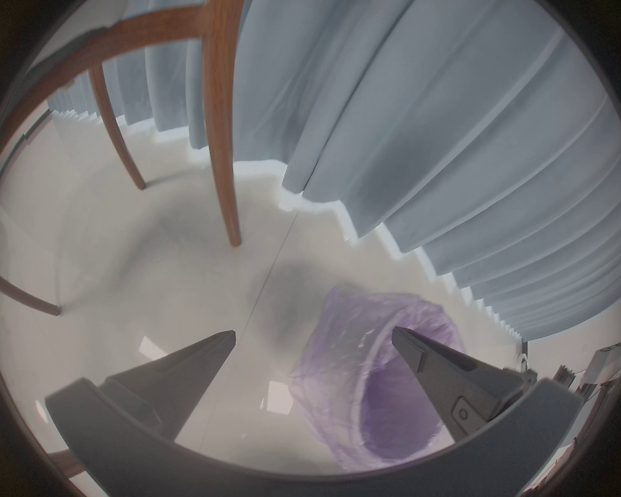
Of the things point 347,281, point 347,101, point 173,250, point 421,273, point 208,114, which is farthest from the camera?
point 421,273

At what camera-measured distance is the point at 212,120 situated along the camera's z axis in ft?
0.40

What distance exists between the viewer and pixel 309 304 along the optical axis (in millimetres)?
381

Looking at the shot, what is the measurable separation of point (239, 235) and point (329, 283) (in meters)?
0.24

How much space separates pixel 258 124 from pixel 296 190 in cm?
19.3

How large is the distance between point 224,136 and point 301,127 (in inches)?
11.73

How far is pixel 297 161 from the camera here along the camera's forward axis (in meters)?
0.37

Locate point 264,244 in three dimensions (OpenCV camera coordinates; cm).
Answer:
(-10.9, -1.0, 39.9)

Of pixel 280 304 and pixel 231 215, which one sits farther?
pixel 280 304

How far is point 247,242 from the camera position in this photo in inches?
15.22

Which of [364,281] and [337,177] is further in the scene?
[364,281]

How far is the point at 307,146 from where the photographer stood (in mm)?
326

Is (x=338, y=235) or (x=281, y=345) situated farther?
(x=338, y=235)

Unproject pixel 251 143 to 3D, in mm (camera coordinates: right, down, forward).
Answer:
(-152, -274, 382)

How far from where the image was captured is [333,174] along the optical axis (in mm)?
381

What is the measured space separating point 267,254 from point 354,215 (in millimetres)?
271

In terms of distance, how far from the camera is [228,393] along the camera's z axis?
244 millimetres

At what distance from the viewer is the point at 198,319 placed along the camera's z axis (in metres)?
0.28

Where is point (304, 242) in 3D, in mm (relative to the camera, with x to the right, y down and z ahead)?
(-14, -15, 439)

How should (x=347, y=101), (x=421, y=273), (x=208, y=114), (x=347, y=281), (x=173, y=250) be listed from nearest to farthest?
(x=208, y=114), (x=347, y=101), (x=173, y=250), (x=347, y=281), (x=421, y=273)

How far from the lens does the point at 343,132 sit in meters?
0.28

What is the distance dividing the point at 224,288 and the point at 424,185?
1.544 ft

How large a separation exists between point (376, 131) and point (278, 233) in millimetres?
322
